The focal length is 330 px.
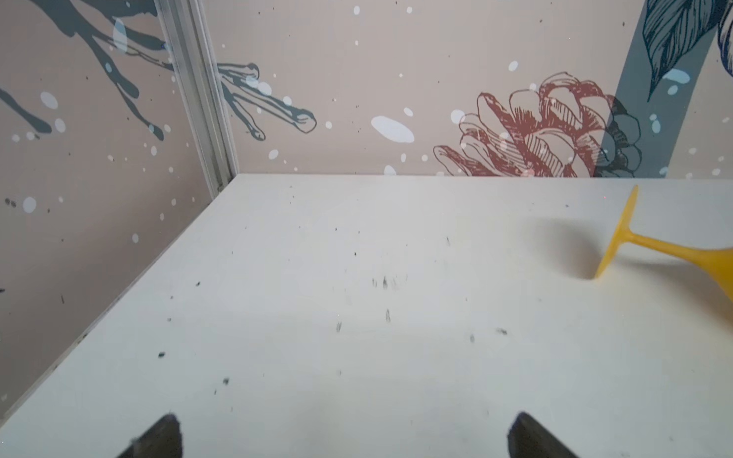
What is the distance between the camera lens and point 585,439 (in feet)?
0.635

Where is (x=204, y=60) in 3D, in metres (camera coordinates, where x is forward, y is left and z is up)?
(0.451, 0.226, 0.217)

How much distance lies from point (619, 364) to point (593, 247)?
0.132 metres

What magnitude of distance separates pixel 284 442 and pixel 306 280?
0.439 ft

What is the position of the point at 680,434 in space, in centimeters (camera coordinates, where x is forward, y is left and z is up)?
(19.6, -17.3, -10.7)

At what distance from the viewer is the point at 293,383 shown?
0.719ft

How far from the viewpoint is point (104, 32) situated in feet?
1.090

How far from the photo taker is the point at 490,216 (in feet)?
1.258

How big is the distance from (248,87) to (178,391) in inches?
15.79

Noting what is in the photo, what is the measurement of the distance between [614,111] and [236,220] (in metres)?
0.498

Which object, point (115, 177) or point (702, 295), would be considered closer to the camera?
point (702, 295)

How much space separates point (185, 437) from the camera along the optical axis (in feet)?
0.622

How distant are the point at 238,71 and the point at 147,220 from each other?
0.760 ft

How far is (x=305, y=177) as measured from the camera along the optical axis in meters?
0.481

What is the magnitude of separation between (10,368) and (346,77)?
45.6 centimetres

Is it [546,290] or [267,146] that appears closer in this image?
[546,290]

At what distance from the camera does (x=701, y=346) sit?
9.60 inches

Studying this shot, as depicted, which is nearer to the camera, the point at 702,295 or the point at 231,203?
the point at 702,295

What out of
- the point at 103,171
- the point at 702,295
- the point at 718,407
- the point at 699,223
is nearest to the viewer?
the point at 718,407

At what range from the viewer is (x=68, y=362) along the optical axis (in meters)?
0.231

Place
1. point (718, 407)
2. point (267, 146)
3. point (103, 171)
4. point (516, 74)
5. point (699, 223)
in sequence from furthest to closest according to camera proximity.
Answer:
point (267, 146), point (516, 74), point (699, 223), point (103, 171), point (718, 407)

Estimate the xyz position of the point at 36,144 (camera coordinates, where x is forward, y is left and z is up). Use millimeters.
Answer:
(269, 286, 68)

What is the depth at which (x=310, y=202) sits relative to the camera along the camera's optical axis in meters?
0.422
